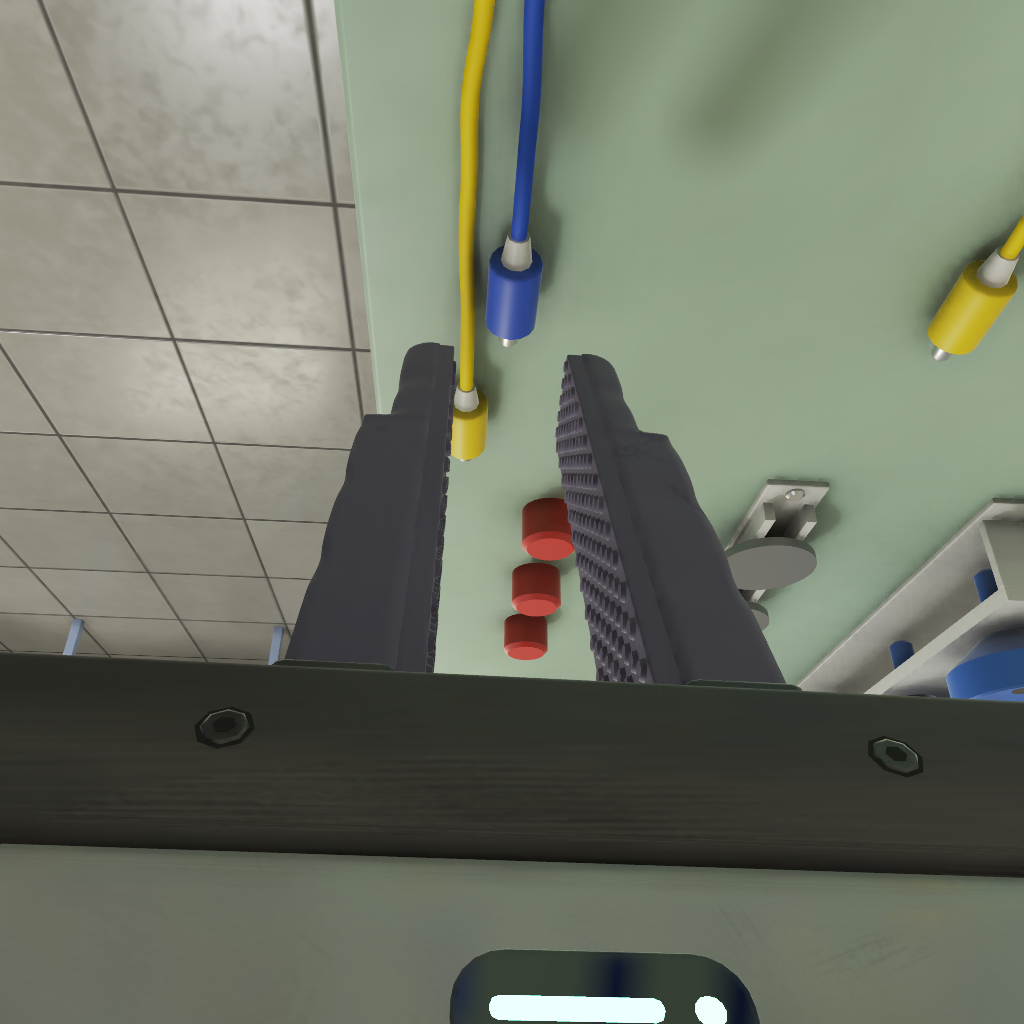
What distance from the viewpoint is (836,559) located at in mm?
372

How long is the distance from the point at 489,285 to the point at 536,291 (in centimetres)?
1.2

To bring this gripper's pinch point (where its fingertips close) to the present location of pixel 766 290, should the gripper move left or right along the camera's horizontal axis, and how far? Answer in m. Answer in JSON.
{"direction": "right", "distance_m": 0.072}

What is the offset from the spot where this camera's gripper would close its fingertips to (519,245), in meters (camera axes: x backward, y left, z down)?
(-0.004, -0.003, -0.038)

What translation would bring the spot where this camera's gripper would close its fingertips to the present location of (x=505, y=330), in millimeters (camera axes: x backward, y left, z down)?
(-24, 0, -21)

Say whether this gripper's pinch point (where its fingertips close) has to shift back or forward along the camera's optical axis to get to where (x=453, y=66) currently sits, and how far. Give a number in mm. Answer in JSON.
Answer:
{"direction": "back", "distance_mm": 25}

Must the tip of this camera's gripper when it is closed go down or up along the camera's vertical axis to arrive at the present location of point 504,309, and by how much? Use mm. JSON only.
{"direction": "up", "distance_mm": 25}

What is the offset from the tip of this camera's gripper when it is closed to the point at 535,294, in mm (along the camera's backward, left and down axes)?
(-17, -7, -29)

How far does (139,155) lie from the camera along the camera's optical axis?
3.682ft

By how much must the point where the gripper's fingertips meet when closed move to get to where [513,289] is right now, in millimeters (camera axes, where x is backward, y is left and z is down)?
(-11, -2, -29)

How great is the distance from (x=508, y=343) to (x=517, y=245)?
3.6 cm

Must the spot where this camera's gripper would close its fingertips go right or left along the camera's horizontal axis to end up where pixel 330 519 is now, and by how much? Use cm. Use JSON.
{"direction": "left", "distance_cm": 2.5}

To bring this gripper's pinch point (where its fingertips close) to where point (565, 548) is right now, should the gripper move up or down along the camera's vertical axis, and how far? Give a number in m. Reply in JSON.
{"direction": "down", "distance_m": 0.042}

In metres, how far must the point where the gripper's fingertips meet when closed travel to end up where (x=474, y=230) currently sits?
0.047

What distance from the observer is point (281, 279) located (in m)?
1.308

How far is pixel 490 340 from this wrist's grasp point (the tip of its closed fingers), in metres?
0.053

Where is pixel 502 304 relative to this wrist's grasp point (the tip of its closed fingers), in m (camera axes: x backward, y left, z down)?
(-0.017, 0.001, -0.026)

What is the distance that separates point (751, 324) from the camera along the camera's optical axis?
24.7cm

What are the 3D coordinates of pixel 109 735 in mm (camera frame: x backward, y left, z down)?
(-70, 33, 18)
